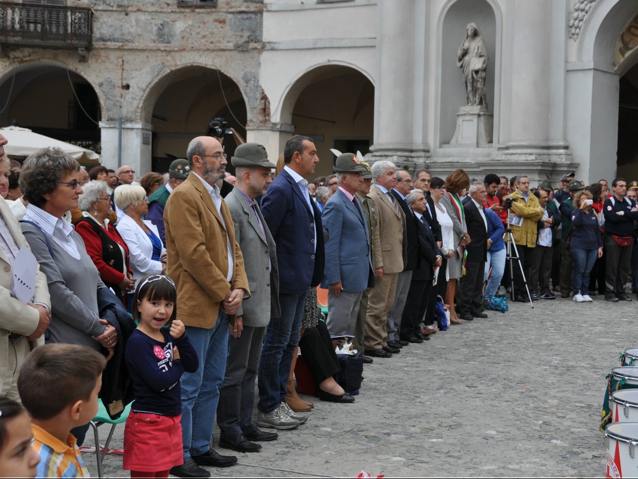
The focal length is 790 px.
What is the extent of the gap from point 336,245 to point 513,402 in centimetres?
202

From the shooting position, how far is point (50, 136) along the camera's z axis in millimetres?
25533

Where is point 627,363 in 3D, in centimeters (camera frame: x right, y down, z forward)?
(216, 87, 544)

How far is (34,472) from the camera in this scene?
7.12 ft

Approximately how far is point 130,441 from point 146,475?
0.18 m

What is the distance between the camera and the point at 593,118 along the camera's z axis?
16164mm

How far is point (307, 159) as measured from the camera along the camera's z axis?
5836 millimetres

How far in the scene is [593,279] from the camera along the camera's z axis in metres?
13.3

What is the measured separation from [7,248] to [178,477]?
6.04 feet

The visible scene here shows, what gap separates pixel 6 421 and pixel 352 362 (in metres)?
4.63

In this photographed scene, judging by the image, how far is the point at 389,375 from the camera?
289 inches

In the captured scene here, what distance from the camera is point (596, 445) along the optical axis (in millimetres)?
5326

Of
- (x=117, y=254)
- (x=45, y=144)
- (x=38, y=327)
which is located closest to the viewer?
(x=38, y=327)

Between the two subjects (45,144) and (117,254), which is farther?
(45,144)

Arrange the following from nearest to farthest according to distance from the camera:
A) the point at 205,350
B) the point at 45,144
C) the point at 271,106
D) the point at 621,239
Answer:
1. the point at 205,350
2. the point at 621,239
3. the point at 45,144
4. the point at 271,106

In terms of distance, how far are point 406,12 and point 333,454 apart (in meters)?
15.0

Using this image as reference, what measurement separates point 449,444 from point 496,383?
1.84 metres

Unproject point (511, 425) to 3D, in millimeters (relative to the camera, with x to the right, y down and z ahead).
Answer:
(1418, 1371, 5757)

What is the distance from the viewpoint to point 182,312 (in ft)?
14.9

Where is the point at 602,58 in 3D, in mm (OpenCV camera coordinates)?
(5996, -3828, 16334)

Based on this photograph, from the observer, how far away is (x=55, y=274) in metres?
3.82

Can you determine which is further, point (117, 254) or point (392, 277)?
point (392, 277)

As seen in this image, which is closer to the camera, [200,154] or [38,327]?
[38,327]
